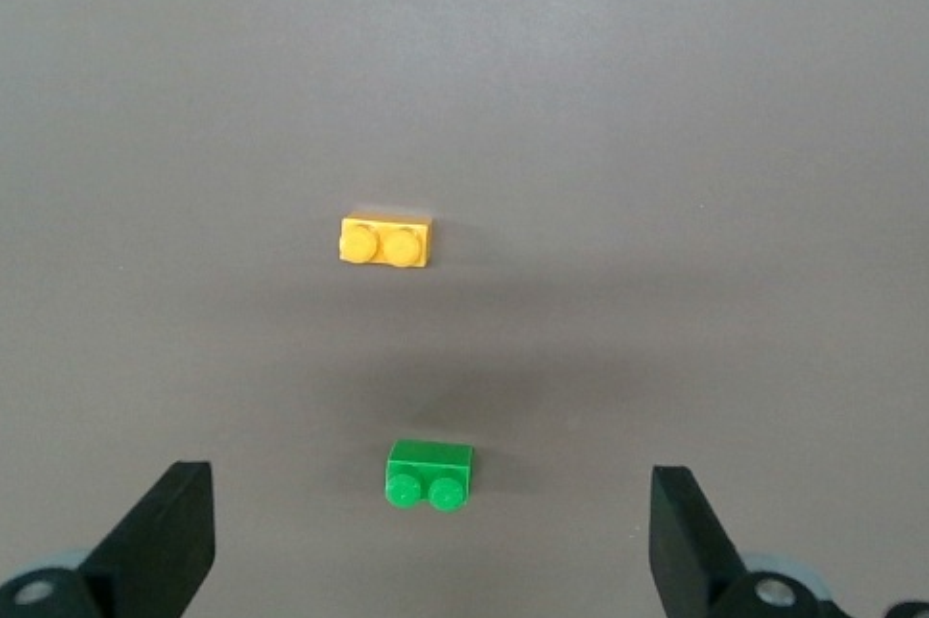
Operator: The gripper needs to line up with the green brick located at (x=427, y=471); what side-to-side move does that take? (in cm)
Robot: Close to 3.2 cm to the left.
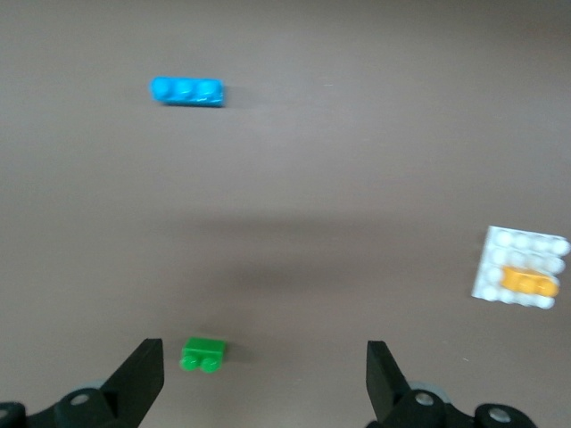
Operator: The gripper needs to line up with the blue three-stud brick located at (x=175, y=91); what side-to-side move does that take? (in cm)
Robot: Close to 15.2 cm to the left.
